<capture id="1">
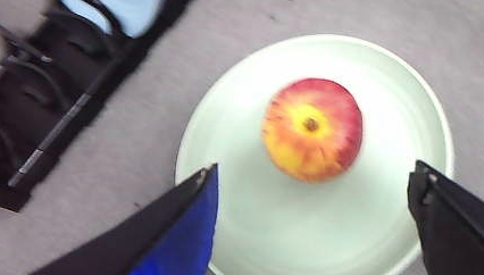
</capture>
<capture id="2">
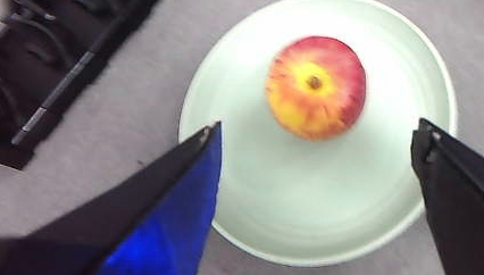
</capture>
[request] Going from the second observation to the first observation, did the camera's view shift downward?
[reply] no
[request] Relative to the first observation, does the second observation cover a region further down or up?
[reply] down
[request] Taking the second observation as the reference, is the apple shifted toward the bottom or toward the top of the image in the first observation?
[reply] toward the bottom
